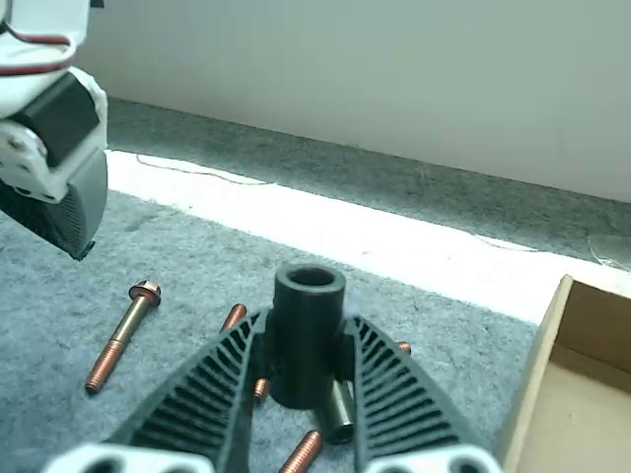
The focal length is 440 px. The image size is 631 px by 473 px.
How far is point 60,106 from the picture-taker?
0.16 metres

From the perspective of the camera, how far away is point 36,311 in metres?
0.29

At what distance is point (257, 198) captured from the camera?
0.41 m

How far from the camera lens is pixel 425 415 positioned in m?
0.08

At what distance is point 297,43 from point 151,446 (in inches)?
17.92

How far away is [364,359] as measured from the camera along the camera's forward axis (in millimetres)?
104

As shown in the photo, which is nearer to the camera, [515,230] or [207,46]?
[515,230]

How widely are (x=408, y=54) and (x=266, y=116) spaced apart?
0.18 metres

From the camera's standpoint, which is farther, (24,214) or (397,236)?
(397,236)

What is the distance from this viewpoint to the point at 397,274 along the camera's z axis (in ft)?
1.06

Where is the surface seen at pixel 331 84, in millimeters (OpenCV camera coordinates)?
(5, -162, 472)

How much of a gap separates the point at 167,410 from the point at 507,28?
40.7 centimetres

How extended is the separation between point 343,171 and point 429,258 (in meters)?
0.15

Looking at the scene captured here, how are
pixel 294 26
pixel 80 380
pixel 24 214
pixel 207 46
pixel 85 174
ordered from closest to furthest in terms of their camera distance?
pixel 85 174
pixel 24 214
pixel 80 380
pixel 294 26
pixel 207 46

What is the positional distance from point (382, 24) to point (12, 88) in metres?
0.35

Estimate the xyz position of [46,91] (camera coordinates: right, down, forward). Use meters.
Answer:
(-0.100, -0.052, 0.159)

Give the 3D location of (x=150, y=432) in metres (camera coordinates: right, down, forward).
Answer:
(-0.031, 0.034, 0.079)

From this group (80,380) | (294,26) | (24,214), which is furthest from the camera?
(294,26)

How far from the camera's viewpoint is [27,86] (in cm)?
15.2

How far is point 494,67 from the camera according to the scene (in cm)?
40.0

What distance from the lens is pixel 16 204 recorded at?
202 millimetres

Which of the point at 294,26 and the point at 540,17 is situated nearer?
the point at 540,17

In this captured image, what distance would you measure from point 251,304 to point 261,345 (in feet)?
0.61
